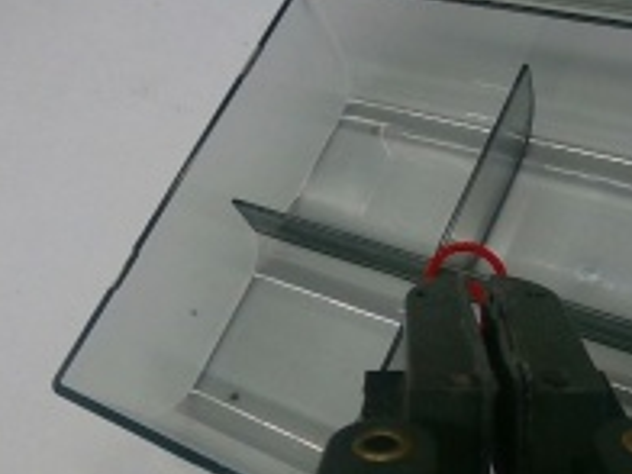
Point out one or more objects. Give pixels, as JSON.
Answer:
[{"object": "small red ring", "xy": [462, 256]}, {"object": "clear smoky plastic organizer box", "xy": [217, 278]}]

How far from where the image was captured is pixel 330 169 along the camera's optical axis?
21.4 centimetres

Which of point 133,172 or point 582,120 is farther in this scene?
point 133,172

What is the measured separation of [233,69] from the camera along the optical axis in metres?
0.253

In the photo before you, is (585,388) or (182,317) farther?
(182,317)

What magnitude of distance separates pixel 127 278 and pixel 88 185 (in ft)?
0.314

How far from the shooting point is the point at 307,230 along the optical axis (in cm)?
18.4

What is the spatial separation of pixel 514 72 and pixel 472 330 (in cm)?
12.9

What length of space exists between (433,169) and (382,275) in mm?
35

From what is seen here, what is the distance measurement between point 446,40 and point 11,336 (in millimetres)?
161

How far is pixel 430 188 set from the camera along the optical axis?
198mm

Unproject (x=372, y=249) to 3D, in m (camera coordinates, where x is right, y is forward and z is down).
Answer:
(0.015, 0.180, 0.004)

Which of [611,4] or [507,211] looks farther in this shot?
[507,211]

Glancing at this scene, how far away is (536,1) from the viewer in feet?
0.529

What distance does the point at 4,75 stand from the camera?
29.8cm

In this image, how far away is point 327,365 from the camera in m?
0.184

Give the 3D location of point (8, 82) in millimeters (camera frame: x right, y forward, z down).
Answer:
(-117, 296, -59)

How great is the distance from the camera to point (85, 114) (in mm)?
269
